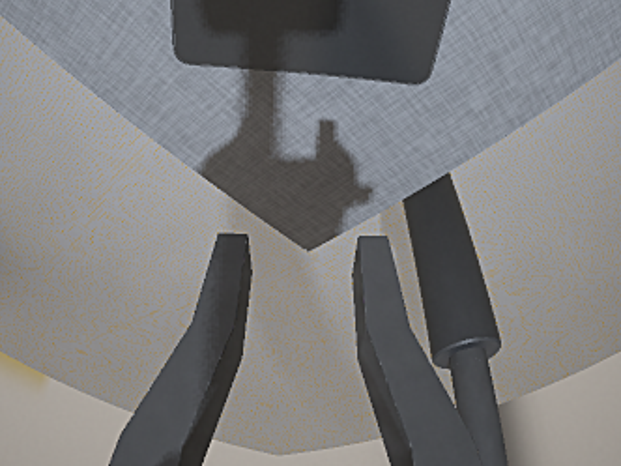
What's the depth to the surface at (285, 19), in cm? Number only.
20.3
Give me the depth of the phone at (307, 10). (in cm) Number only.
19.9
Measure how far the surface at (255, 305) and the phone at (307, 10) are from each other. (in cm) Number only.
214.7
